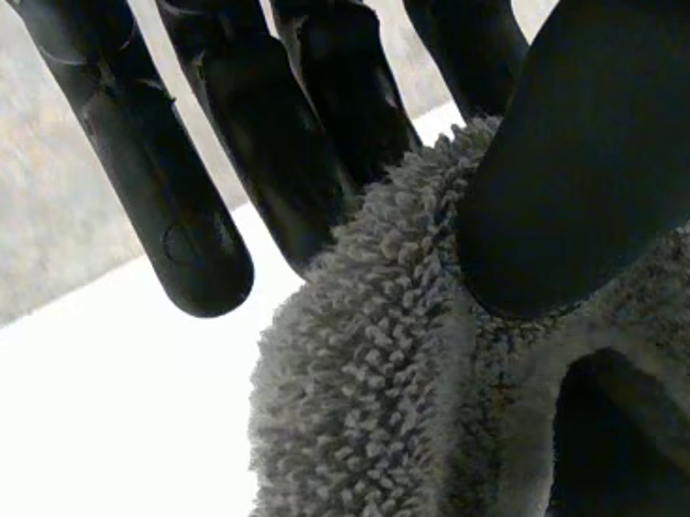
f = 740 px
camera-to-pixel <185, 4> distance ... 0.132 m
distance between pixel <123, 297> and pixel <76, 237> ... 0.102 m
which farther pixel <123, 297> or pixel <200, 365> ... pixel <123, 297>
